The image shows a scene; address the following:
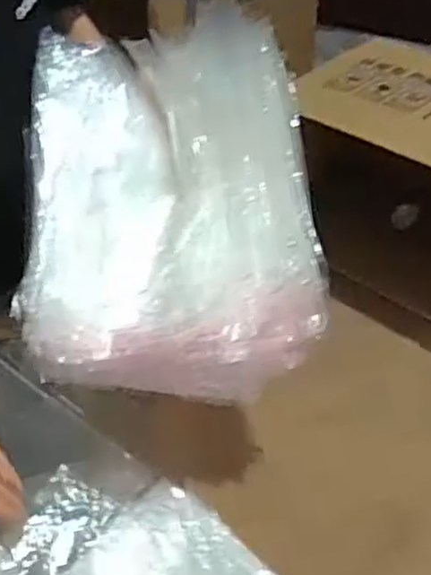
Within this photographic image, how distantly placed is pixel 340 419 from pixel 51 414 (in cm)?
42.7

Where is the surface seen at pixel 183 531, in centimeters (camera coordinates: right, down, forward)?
(-3.2, 24.4, 70.4)

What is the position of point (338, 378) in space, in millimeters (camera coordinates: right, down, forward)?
(182, 135, 1069)

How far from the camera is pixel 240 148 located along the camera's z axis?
755 mm

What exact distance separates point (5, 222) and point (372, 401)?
575mm

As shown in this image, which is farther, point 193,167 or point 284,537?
point 284,537

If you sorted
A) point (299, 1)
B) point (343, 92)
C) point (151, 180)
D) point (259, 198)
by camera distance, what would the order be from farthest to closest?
point (299, 1)
point (343, 92)
point (151, 180)
point (259, 198)

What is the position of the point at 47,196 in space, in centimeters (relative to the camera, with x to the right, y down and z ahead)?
(-18.7, -10.0, 78.5)

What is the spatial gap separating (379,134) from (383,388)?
35.7 centimetres

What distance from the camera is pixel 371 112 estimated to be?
100.4 centimetres

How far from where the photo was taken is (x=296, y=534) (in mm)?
1070

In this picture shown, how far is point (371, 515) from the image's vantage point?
40.56 inches

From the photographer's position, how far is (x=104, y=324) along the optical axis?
769 millimetres

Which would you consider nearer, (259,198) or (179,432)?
(259,198)

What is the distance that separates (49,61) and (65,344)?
33.3cm

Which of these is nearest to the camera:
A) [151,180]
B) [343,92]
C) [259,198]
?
[259,198]

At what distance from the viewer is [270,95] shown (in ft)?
2.612

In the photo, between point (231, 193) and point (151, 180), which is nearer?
point (231, 193)

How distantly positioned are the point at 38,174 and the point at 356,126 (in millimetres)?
460

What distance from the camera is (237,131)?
2.496ft

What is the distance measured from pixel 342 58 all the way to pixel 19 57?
52.3cm

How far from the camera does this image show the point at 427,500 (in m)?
0.992

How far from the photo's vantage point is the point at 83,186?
31.48 inches
